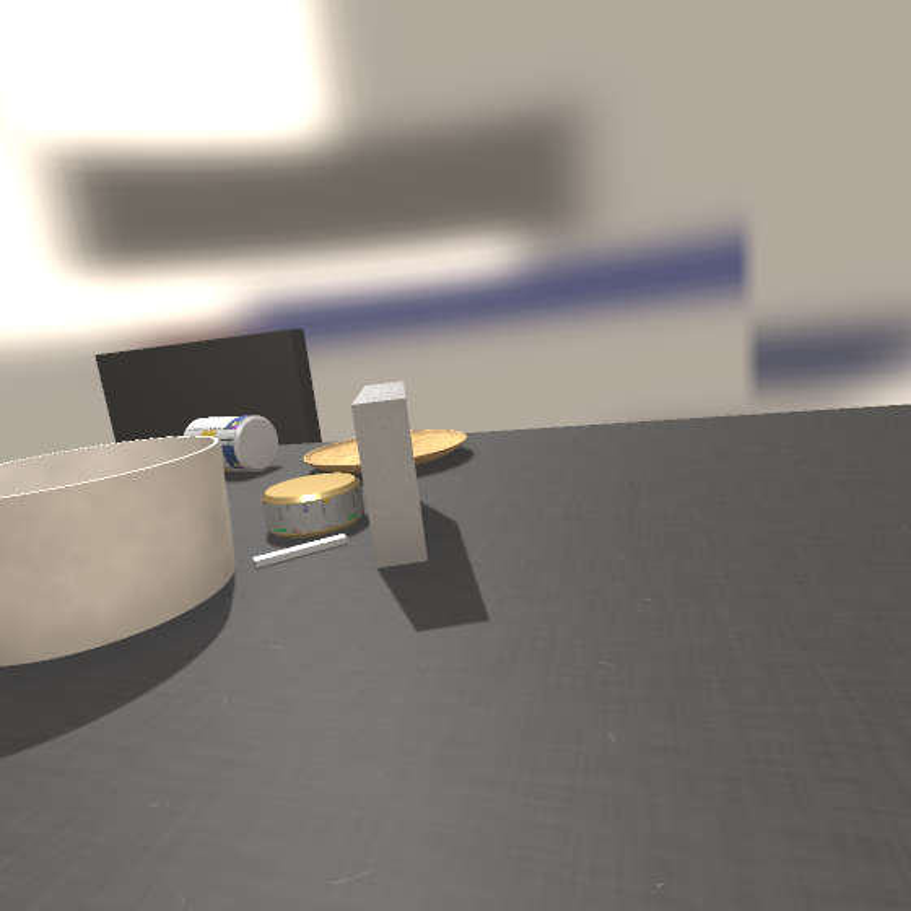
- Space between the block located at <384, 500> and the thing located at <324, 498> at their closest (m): 0.014
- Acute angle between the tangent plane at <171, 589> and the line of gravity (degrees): 5
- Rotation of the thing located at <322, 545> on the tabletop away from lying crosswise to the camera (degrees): 28
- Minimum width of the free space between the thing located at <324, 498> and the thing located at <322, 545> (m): 0.023
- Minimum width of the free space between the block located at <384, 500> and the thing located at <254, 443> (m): 0.285
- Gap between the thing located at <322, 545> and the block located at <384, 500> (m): 0.024
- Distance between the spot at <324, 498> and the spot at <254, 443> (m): 0.332
